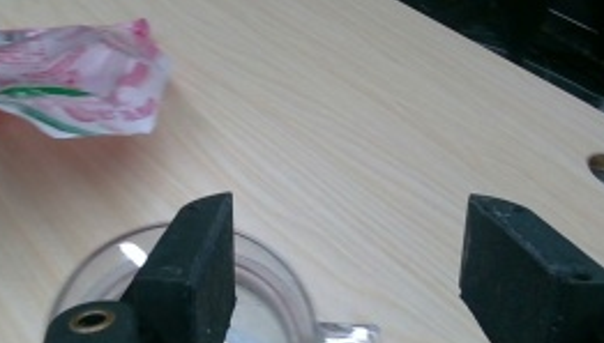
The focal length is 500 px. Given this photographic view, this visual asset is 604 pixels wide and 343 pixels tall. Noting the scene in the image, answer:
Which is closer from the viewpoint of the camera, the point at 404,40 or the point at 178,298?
the point at 178,298

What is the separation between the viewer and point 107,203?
0.305 m

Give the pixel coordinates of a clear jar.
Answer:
(263, 341)

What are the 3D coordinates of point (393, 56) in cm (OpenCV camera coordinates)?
(8.9, -11.1, 49.2)

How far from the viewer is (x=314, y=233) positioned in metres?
0.312

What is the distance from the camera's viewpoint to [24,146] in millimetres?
330

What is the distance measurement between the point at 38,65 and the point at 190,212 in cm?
26.2

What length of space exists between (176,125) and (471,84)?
0.916ft

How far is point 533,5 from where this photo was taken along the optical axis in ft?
5.167

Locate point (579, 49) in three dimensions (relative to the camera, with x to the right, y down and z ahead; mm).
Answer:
(1060, -465, 1920)

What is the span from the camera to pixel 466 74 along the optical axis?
0.489m

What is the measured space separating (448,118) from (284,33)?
0.179 metres

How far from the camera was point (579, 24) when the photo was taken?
1.922 meters

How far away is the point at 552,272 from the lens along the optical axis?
7.1 centimetres

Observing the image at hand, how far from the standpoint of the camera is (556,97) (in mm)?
483

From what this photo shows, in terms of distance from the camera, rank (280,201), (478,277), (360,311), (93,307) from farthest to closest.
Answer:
(280,201) → (360,311) → (478,277) → (93,307)

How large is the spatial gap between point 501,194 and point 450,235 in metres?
0.066

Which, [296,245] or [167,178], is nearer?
[296,245]
